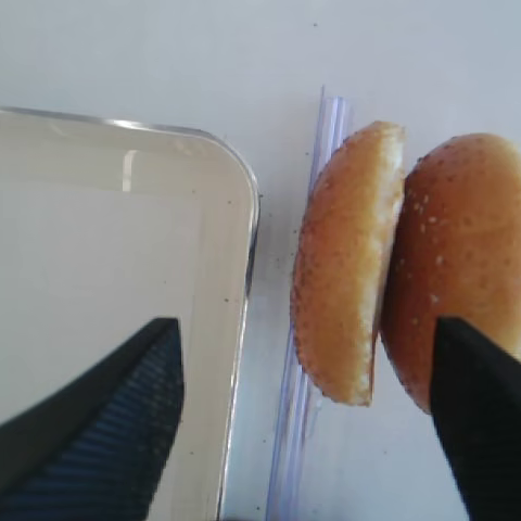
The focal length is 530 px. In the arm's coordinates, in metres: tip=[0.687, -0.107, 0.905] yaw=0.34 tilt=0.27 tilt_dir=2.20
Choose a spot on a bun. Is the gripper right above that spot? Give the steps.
Bun: at (350, 221)
Going straight down, the gripper lands at: (312, 325)
Error right in the image ≈ 0.010 m
Error up in the image ≈ 0.029 m
Image right, in the arm's axes = (cos(yaw), sin(yaw)) = (cos(0.34), sin(0.34)) = (0.943, 0.333)
Image up, in the arm's axes = (-sin(yaw), cos(yaw)) = (-0.333, 0.943)
Move = error right × image right + error up × image up = 0.010 × (0.943, 0.333) + 0.029 × (-0.333, 0.943) = (0.000, 0.031) m
Target = tip + move = (0.687, -0.107) + (0.000, 0.031) = (0.687, -0.076) m
Length of the move = √(0.000² + 0.031²) = 0.031 m
Lined up (within 0.02 m)? 0.031 ≥ 0.02, so no
